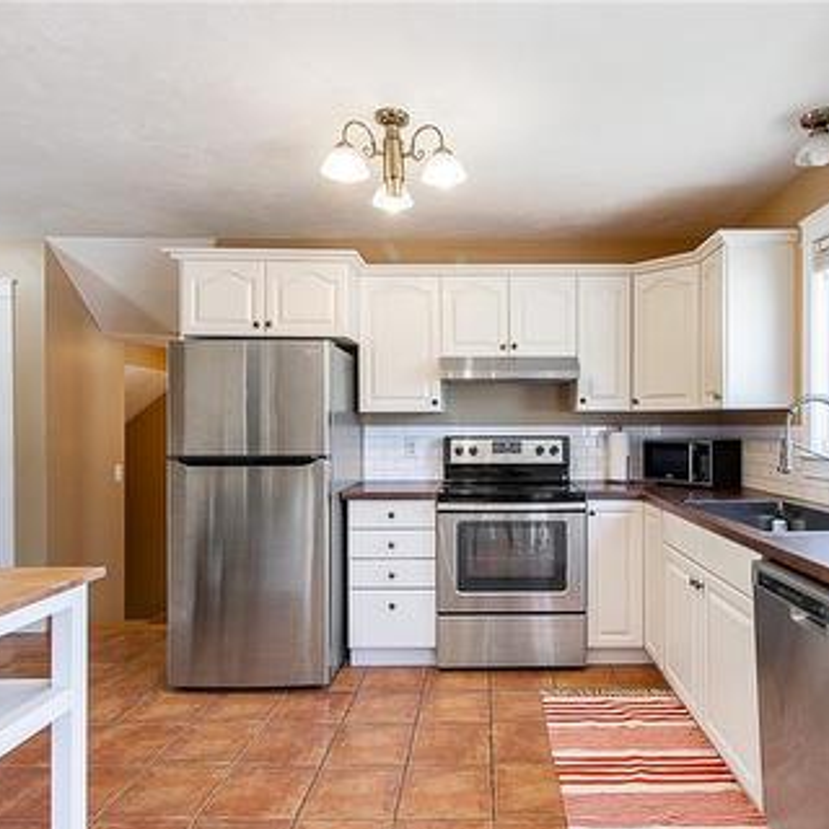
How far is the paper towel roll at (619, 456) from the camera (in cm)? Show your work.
Opposite edges: (618, 431), (617, 481)
Physical size ≈ 29.3 cm
Size in pixels = √((618 − 617)² + (481 − 431)²) = 50 px
Focal length ≈ 630 px
Distance from the camera = focal length × physical size ÷ size in pixels = 630 × 29.3 ÷ 50 = 369.2 cm
